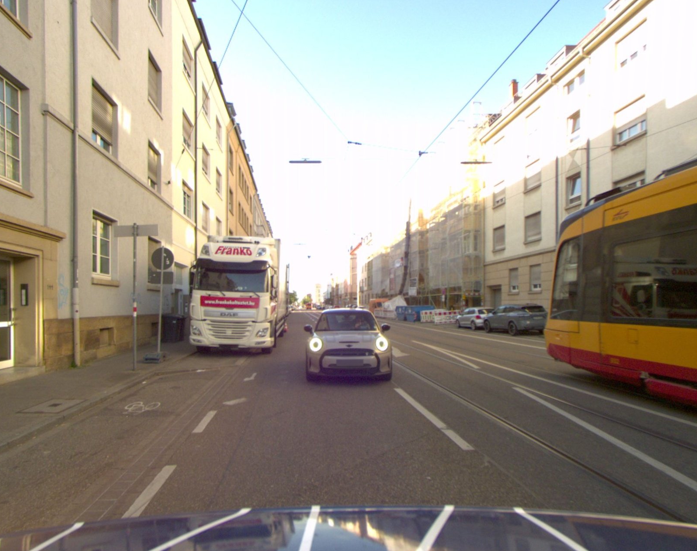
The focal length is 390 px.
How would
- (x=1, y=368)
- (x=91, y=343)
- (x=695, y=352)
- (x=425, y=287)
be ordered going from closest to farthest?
(x=695, y=352), (x=1, y=368), (x=91, y=343), (x=425, y=287)

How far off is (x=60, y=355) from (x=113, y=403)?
3.04 metres

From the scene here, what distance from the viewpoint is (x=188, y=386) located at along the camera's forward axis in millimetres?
7729

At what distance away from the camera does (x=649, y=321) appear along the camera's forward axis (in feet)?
19.9

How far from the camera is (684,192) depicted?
18.6 ft

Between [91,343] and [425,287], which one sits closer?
[91,343]

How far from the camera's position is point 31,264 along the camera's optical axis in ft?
24.1

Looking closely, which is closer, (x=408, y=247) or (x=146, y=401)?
(x=146, y=401)

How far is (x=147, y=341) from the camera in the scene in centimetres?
1291

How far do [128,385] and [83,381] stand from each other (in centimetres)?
113

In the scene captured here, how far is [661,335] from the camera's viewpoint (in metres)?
5.78

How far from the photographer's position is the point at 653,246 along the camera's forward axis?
6.10 metres

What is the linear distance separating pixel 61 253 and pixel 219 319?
4.18 meters

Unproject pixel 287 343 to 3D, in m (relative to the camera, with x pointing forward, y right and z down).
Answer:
(16.69, -2.72, 2.97)

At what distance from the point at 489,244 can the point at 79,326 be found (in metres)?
29.0

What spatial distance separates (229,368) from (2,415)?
202 inches

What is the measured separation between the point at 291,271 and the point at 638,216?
17.1 m

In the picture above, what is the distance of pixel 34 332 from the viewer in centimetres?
730

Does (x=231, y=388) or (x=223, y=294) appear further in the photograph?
(x=223, y=294)

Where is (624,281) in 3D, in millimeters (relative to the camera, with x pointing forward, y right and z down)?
(6542, 4246, 132)

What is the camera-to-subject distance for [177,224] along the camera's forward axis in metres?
16.8

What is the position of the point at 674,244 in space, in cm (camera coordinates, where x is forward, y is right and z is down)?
(575, 434, -38)

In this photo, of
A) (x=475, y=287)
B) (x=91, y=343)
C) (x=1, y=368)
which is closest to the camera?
(x=1, y=368)
